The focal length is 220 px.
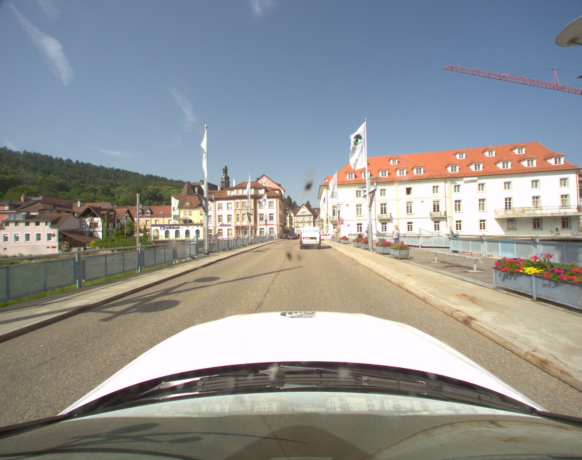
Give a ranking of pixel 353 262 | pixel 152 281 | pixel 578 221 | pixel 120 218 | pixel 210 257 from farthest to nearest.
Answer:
pixel 120 218 > pixel 578 221 > pixel 210 257 > pixel 353 262 > pixel 152 281

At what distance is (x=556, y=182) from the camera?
116ft

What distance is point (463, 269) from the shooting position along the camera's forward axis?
23.6 ft

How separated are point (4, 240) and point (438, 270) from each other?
84.9 metres

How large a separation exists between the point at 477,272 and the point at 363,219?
35650mm

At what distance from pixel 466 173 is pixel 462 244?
118 feet

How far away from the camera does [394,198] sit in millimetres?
40402

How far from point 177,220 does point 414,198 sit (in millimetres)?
66388

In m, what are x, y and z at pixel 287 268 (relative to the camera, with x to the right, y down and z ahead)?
(-0.31, 1.58, 8.83)

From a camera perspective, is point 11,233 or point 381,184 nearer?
point 381,184

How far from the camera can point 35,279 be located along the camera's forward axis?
5.06 meters

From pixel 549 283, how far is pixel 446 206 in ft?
136

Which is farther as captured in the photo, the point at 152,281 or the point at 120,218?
the point at 120,218

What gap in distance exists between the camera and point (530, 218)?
36122 millimetres

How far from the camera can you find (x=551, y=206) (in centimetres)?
3553

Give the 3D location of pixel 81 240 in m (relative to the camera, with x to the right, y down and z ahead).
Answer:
(-52.22, 2.87, 53.24)

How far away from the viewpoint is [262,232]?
5370 cm

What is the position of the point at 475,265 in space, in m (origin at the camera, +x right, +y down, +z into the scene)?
(5.77, 1.17, 6.96)

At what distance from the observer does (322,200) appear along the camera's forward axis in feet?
155

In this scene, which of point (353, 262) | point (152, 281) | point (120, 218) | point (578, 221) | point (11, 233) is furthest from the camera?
point (120, 218)

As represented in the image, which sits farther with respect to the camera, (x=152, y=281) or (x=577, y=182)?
(x=577, y=182)

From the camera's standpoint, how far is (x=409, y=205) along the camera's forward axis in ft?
132

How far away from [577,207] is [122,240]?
89.6 metres
